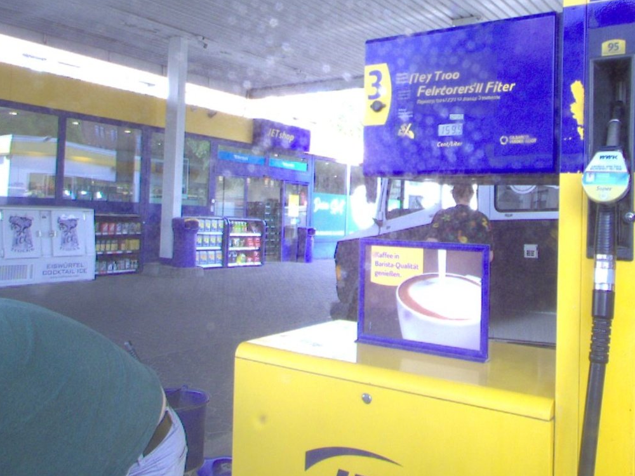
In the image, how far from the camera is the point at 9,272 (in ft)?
32.6

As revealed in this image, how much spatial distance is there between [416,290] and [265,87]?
12541 millimetres

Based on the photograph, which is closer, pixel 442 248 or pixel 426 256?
pixel 442 248

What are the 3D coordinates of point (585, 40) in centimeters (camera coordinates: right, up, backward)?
(60, 43, -134)

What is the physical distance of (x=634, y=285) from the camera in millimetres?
4757

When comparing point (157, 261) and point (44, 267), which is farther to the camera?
point (157, 261)

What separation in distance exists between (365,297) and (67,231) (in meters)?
6.06

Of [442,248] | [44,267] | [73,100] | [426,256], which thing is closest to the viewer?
[442,248]

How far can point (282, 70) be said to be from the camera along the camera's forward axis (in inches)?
591

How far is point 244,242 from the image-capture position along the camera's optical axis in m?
14.9

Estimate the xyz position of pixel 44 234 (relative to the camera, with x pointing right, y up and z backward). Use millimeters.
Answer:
(-4423, 73, -10424)

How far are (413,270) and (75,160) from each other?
44.2 feet

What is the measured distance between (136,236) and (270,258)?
18.8 ft

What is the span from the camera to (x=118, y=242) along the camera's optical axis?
39.6ft

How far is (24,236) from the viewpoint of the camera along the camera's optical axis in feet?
33.1

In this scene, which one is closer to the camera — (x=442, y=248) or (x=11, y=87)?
(x=442, y=248)

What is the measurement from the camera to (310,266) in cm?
1582

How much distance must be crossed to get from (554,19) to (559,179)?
297mm

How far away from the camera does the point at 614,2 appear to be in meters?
1.10

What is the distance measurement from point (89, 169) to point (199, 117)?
4.95 m

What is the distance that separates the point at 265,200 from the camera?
23670 mm

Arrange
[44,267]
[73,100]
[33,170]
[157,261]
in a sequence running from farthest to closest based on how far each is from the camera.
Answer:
[33,170], [157,261], [73,100], [44,267]

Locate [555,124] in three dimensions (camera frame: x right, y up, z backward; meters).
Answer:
(0.54, 0.25, -1.38)
